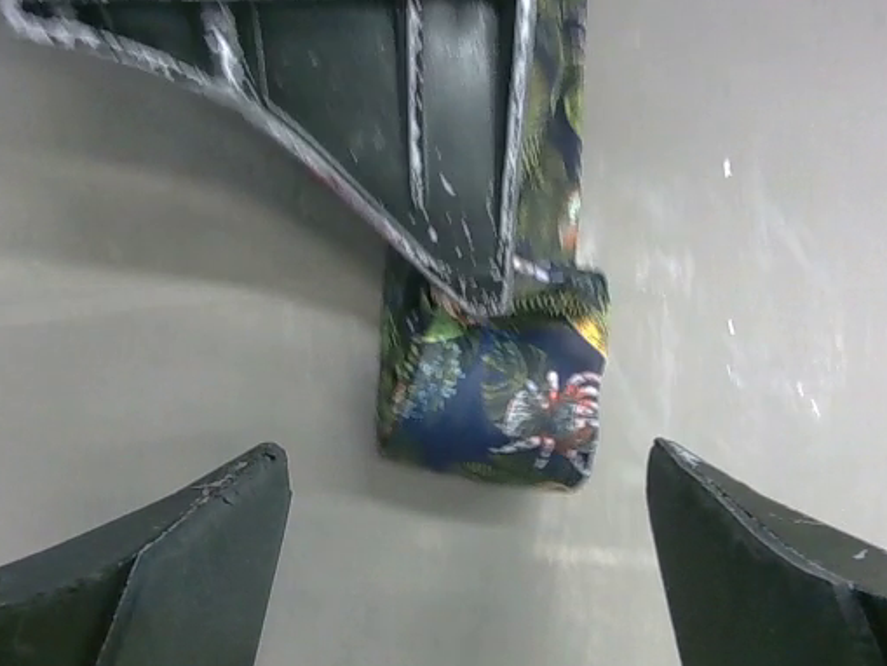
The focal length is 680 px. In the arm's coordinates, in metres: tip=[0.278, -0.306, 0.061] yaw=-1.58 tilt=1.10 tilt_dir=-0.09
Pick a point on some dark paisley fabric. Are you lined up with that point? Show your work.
Dark paisley fabric: at (492, 401)
Spot straight below the gripper: (449, 470)
Gap right in the image ≈ 0.010 m
Gap up in the image ≈ 0.017 m
Image right, in the arm's axes = (cos(yaw), sin(yaw)) = (cos(-1.58), sin(-1.58)) = (-0.009, -1.000)
Image up, in the arm's axes = (-sin(yaw), cos(yaw)) = (1.000, -0.009)
Move = gap right × image right + gap up × image up = 0.010 × (-0.009, -1.000) + 0.017 × (1.000, -0.009) = (0.017, -0.010) m
New position = tip + move = (0.278, -0.306) + (0.017, -0.010) = (0.295, -0.316) m
Distance to move = √(0.017² + (-0.010)²) = 0.01972 m
Lined up (within 0.02 m)? 0.01972 < 0.02, so yes
